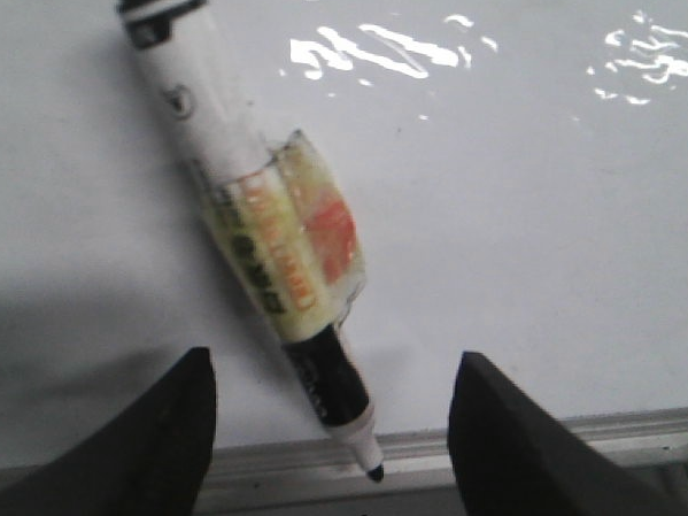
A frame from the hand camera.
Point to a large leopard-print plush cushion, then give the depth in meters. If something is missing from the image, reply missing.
missing

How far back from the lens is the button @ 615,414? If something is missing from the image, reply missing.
missing

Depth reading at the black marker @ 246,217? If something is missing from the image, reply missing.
0.109 meters.

